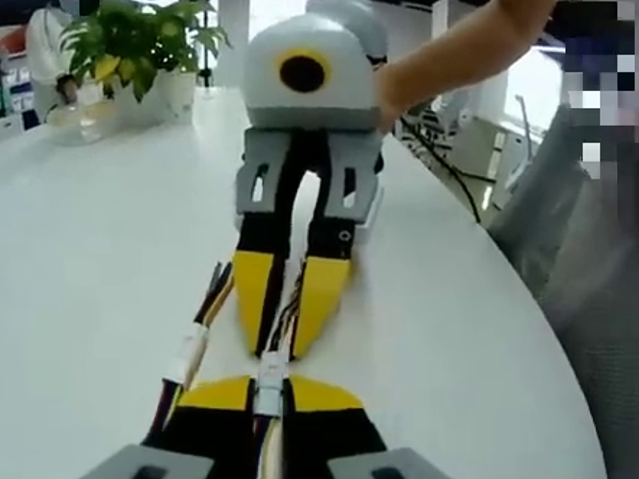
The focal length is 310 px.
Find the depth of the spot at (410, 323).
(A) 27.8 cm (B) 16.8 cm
B
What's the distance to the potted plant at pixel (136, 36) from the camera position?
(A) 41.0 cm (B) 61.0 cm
A
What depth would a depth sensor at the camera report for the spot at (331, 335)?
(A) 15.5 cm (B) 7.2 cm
A
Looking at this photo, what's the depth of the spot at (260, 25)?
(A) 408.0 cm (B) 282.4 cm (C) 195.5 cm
A
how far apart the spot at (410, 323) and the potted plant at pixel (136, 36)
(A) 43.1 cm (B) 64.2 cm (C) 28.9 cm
B
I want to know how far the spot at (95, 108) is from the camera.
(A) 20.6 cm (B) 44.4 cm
B
